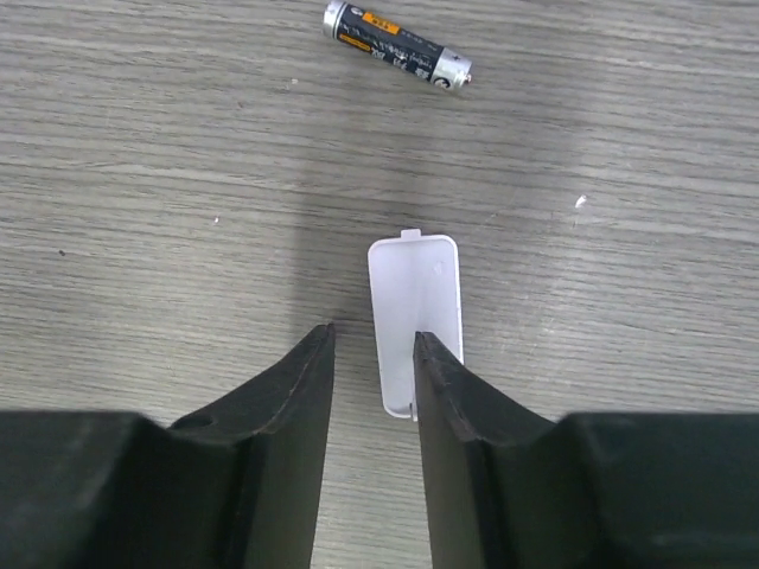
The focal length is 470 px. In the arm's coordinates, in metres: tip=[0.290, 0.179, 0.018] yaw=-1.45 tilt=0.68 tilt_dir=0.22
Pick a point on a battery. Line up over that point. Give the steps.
Battery: at (397, 45)
Going straight down, the gripper lands at: (372, 339)
Gap right in the picture ≈ 0.006 m
Gap up in the picture ≈ 0.085 m
Picture right, in the arm's axes = (cos(yaw), sin(yaw)) = (cos(-1.45), sin(-1.45)) = (0.121, -0.993)
Picture up, in the arm's axes = (-sin(yaw), cos(yaw)) = (0.993, 0.121)
Move = gap right × picture right + gap up × picture up = 0.006 × (0.121, -0.993) + 0.085 × (0.993, 0.121) = (0.085, 0.004) m
New position = tip + move = (0.290, 0.179) + (0.085, 0.004) = (0.375, 0.183) m
Distance to move = √(0.085² + 0.004²) = 0.085 m
Lined up before the move (within 0.02 m)? 0.085 ≥ 0.02, so no
